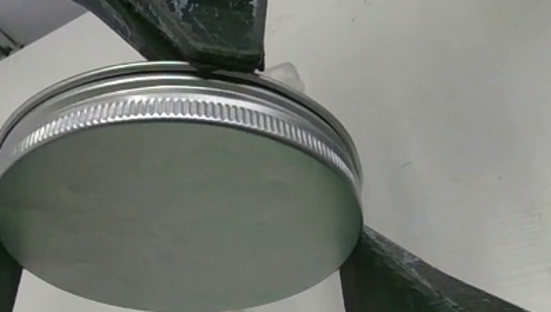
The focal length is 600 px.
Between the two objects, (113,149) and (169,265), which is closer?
(113,149)

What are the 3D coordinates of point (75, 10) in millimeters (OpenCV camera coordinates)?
(-287, -209, 828)

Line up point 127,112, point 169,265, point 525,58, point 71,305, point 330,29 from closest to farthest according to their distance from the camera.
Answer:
1. point 127,112
2. point 169,265
3. point 525,58
4. point 71,305
5. point 330,29

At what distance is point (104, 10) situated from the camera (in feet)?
0.417

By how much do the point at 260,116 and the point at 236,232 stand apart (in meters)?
0.031

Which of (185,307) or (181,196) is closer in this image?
(181,196)

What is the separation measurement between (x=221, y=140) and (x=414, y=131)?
13.32 inches

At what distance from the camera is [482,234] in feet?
1.203

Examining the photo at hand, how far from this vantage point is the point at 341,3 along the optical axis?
542mm

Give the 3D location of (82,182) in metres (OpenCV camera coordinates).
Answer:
(-0.038, 0.005, 0.113)

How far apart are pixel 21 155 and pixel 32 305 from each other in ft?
1.443

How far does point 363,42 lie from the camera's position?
0.503 m

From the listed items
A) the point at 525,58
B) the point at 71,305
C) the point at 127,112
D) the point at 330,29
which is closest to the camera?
the point at 127,112

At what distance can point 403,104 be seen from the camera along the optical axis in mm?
447

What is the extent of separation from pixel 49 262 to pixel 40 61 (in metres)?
0.675

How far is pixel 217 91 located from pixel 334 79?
1.284ft

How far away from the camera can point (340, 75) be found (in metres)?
0.492

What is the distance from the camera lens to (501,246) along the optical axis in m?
0.357

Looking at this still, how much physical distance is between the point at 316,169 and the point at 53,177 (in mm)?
51

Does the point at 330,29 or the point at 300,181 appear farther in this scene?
the point at 330,29

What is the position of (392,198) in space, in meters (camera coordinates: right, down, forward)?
(0.074, 0.028, 0.406)

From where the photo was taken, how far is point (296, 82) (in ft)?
1.665

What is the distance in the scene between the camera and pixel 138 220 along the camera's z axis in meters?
0.122
